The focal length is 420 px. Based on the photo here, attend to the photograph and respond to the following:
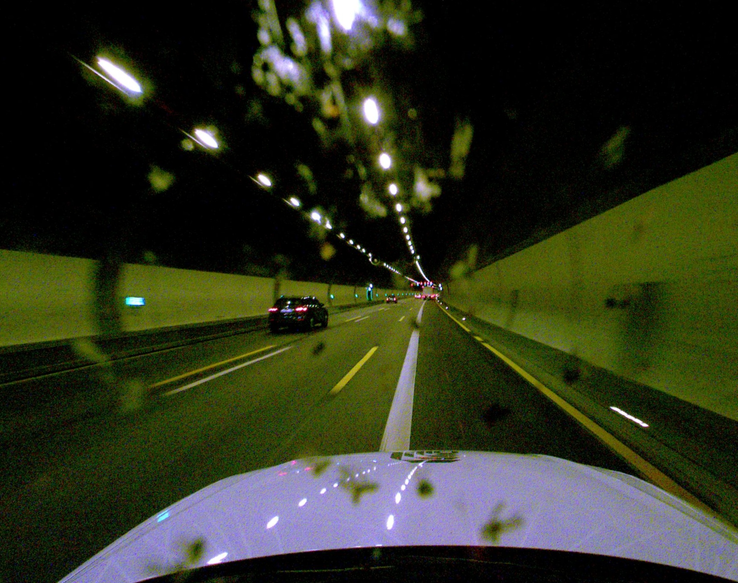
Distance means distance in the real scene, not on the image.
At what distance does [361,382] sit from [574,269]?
596 centimetres

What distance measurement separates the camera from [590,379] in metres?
6.48

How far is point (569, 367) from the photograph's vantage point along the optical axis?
7.56 meters

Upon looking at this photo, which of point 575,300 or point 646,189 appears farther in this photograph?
point 575,300

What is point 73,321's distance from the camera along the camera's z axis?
16973mm

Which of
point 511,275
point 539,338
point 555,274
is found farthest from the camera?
point 511,275

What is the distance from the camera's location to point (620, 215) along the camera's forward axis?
695 cm

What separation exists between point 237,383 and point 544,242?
8.79 m

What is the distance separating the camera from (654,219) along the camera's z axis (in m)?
5.96

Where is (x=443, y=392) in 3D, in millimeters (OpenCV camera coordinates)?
(1222, 1588, 6512)

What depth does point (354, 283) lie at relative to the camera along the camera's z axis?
74857 mm

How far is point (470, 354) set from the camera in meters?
10.5

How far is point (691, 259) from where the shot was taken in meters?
5.21

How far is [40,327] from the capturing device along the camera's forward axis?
51.1ft

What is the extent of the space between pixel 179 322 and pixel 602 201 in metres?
21.6

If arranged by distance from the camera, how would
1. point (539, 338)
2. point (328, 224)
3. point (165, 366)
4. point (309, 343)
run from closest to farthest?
1. point (165, 366)
2. point (539, 338)
3. point (309, 343)
4. point (328, 224)

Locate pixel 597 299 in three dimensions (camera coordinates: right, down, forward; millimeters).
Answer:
(4846, 164, 8221)

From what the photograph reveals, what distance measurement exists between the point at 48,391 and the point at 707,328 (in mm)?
10116

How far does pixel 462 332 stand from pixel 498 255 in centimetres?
419

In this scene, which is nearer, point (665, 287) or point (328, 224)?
point (665, 287)

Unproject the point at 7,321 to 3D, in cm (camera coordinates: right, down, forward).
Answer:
(-1115, 94, 1457)

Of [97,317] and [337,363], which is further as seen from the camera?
[97,317]

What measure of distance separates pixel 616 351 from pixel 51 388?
9961mm
